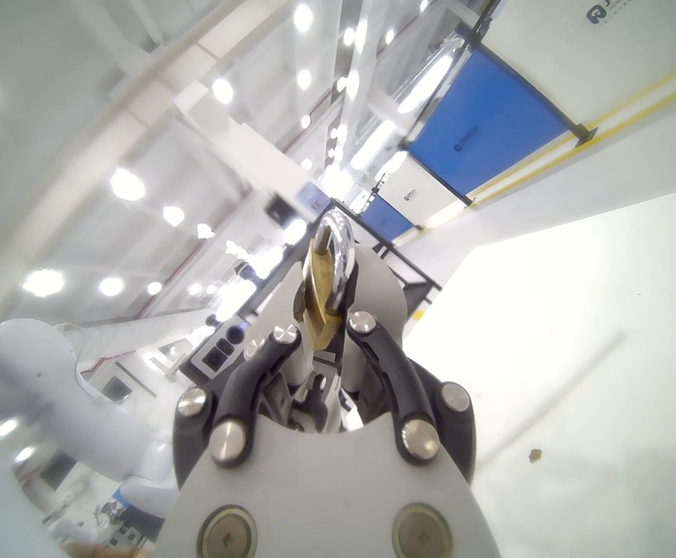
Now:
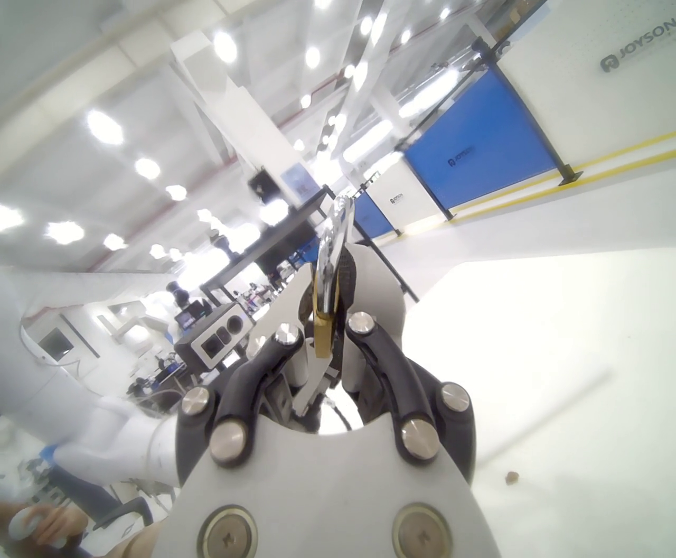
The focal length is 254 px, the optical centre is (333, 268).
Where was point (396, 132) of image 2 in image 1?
[399, 130]
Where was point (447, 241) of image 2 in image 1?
[467, 227]
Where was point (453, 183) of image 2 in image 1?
[465, 167]
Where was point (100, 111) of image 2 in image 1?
[121, 172]
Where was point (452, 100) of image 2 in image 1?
[447, 85]
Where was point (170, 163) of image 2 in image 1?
[193, 206]
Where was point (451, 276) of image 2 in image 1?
[466, 264]
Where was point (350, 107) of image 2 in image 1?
[349, 116]
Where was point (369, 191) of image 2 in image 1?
[382, 193]
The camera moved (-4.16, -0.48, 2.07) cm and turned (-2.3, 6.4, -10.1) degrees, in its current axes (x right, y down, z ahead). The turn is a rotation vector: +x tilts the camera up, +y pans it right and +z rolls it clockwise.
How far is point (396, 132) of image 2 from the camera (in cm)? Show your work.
Match in image 1: (399, 130)
Lens distortion: small
With the camera's turn undone = (399, 130) rotated by (2.3, -6.4, 10.1) degrees = (394, 132)
Shift in x = 394 - 396 = -2 px, too small to triangulate
Estimated depth ≈ 592.4 cm
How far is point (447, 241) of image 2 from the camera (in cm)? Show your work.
Match in image 1: (467, 227)
Lens distortion: small
With the camera's turn undone = (467, 227) rotated by (2.3, -6.4, 10.1) degrees = (439, 240)
Shift in x = 439 - 447 = -8 px, too small to triangulate
Estimated depth ≈ 273.3 cm
